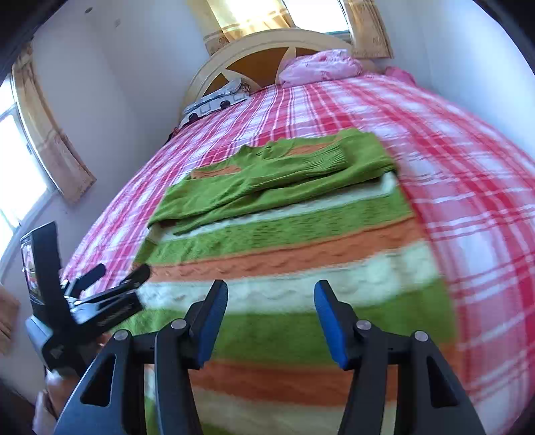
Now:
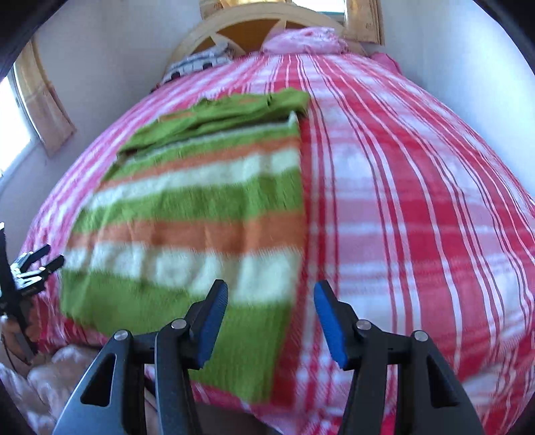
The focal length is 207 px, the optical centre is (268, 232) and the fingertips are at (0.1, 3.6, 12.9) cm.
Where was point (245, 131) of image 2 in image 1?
[335, 204]
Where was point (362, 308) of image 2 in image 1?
out of view
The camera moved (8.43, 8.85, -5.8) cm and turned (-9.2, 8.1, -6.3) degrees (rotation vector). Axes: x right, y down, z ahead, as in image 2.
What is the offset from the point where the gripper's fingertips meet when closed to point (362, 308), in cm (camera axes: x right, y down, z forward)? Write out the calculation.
Match in image 1: out of view, so can't triangulate
Depth: about 13.6 cm
Right of the camera: about 7.0 cm
Down from the camera: about 5.7 cm
From the fingertips = (right, down, depth) - fingertips = (7.0, 5.7, 13.6) - (0.1, 3.6, 12.9) = (6.9, 2.1, 0.7) cm
Between the fingers? no
